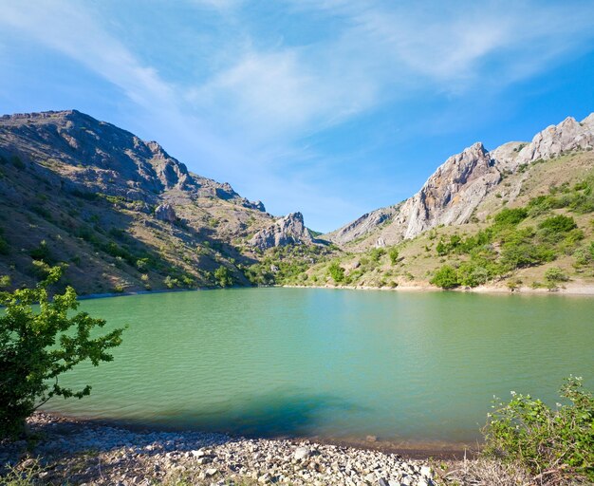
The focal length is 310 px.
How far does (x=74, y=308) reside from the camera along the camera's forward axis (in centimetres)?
1077

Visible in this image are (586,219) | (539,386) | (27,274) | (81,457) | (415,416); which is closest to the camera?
(81,457)

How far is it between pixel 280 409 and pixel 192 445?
5.01 m

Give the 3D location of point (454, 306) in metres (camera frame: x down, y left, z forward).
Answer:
(10.54, -26.40, 52.12)

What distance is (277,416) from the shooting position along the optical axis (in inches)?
553

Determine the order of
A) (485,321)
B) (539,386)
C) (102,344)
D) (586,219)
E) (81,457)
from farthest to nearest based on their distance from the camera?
(586,219), (485,321), (539,386), (102,344), (81,457)

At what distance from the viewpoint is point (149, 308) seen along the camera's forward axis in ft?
180

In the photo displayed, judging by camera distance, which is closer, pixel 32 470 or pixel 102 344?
pixel 32 470

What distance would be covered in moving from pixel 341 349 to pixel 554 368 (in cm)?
1409

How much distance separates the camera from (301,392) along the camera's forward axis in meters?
16.9

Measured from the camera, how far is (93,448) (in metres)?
10.2

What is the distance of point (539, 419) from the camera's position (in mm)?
7332

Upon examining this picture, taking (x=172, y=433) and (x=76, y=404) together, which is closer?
(x=172, y=433)

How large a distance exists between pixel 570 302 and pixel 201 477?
202ft

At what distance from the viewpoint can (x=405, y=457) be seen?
10234 millimetres

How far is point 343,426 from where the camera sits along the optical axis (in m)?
12.9

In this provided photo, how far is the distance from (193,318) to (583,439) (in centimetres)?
4333

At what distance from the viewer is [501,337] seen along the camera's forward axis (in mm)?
27734

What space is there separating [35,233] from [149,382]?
83.8 metres

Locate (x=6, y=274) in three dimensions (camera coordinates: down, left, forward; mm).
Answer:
(6142, 56196, 60281)

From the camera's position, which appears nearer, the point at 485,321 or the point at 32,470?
the point at 32,470

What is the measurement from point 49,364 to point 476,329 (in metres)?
34.6

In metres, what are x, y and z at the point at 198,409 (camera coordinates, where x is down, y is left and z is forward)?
(7.92, 4.67, 14.83)
